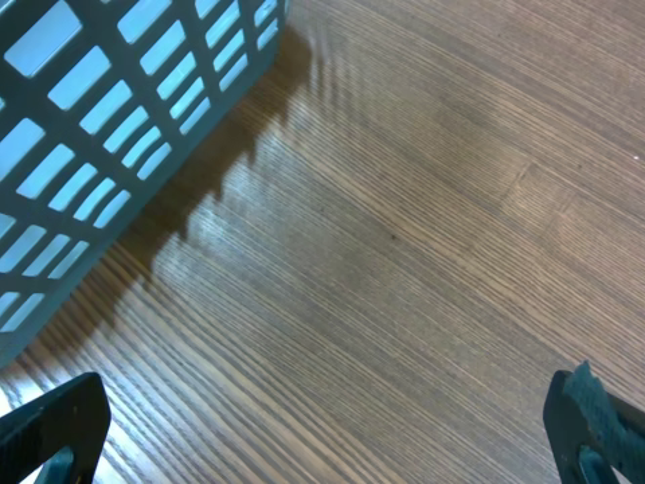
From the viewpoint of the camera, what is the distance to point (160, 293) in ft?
0.945

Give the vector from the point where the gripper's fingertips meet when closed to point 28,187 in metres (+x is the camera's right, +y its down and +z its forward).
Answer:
(-0.119, -0.056, 0.082)

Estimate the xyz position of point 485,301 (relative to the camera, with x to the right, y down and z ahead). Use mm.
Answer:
(107, 39, 284)

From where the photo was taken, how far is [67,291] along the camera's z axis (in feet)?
0.914

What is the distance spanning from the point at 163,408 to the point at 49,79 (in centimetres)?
20.0

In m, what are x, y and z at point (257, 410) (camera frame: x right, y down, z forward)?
(-0.041, 0.105, 0.271)

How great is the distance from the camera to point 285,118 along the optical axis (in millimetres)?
316

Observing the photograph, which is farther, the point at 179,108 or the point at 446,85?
the point at 446,85

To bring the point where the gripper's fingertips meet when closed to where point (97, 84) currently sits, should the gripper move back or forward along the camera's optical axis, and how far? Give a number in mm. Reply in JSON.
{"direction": "forward", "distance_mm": 77}

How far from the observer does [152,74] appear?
0.648ft

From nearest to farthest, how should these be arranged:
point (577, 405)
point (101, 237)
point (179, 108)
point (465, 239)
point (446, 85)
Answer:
1. point (577, 405)
2. point (179, 108)
3. point (101, 237)
4. point (465, 239)
5. point (446, 85)

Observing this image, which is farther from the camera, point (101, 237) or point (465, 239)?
point (465, 239)

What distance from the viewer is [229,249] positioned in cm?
29.4

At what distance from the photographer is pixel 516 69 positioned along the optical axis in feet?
1.058

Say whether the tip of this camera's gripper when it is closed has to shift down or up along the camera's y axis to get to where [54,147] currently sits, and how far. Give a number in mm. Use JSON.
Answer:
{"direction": "up", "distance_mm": 72}

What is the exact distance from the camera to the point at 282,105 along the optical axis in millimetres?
318

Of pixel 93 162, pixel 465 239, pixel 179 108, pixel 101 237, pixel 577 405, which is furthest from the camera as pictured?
pixel 465 239

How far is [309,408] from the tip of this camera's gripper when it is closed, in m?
0.189

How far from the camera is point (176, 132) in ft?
0.828

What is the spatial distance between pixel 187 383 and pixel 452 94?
0.271 m

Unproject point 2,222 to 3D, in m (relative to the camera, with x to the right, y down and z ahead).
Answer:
(-0.130, -0.008, 0.177)

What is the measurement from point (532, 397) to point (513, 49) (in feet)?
0.822

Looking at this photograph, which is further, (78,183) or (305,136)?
(305,136)

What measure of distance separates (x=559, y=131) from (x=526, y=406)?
193mm

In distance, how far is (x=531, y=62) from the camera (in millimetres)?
324

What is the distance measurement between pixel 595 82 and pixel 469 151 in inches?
4.47

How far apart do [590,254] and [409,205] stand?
0.415 ft
